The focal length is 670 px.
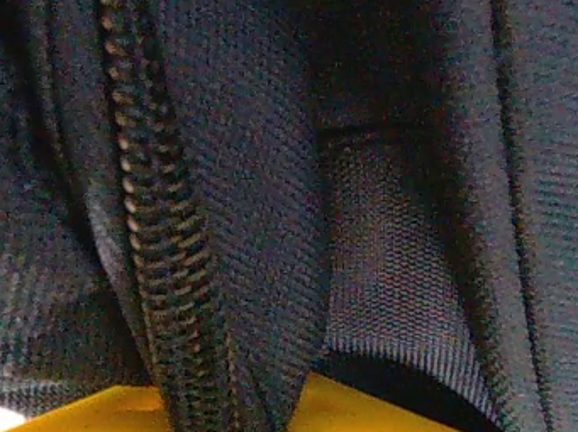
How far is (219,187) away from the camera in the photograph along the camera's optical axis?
68mm

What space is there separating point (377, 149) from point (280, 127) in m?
0.017

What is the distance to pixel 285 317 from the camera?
0.250 feet

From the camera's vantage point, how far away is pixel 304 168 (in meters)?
0.075

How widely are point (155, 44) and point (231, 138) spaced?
0.013m

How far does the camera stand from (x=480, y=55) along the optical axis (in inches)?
2.96

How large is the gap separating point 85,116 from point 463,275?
0.052 meters

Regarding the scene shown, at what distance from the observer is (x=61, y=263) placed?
66 mm

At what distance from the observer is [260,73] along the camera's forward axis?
2.74 inches

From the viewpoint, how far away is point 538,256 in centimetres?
8.6

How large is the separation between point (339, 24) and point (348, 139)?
14mm

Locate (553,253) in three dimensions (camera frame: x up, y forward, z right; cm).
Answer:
(-0.4, 8.7, 3.3)

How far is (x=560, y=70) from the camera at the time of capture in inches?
3.07

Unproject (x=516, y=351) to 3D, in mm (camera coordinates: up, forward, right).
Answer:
(-18, 92, 30)

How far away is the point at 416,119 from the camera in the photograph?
0.082m

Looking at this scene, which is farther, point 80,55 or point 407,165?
point 407,165

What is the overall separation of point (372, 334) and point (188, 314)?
0.112ft

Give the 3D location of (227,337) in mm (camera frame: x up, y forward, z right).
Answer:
(-12, 70, -6)

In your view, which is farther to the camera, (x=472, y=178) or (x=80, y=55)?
(x=472, y=178)

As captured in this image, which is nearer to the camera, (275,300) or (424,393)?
(275,300)
